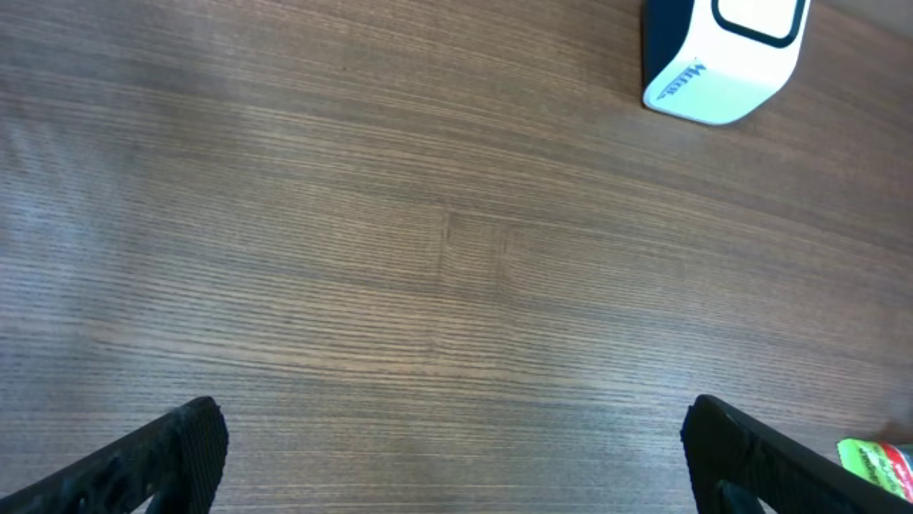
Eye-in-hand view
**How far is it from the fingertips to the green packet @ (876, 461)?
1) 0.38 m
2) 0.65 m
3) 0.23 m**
1

